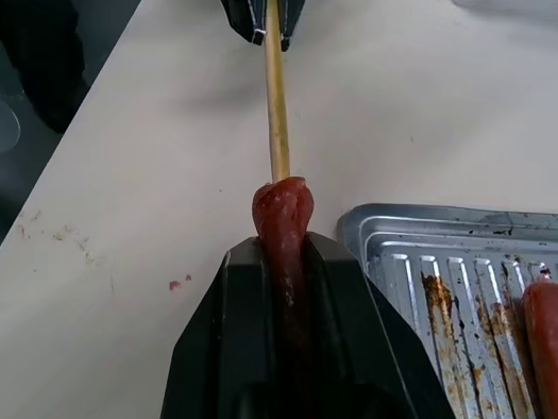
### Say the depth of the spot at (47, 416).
About 13 cm.

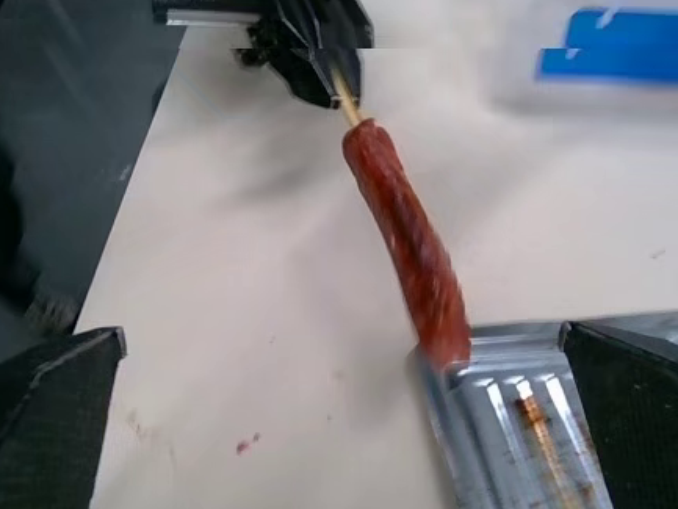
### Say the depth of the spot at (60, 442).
About 7 cm.

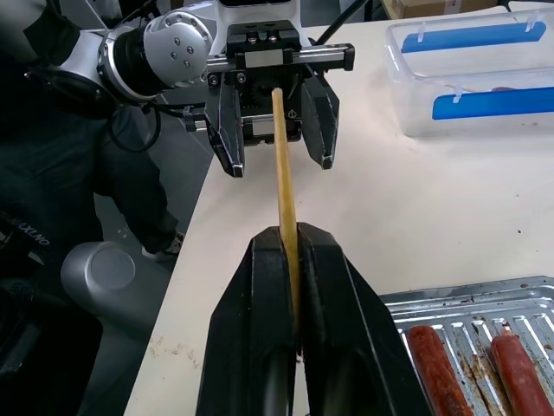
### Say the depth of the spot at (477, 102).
About 30 cm.

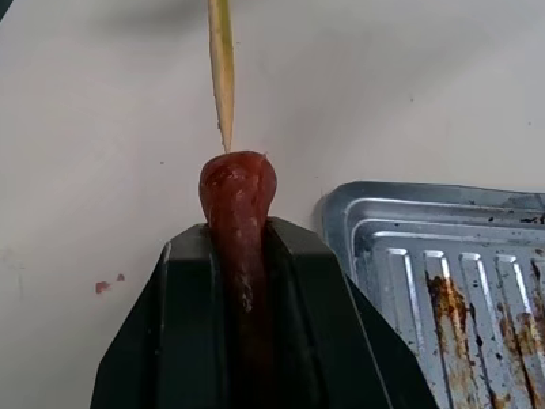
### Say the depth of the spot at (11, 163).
About 17 cm.

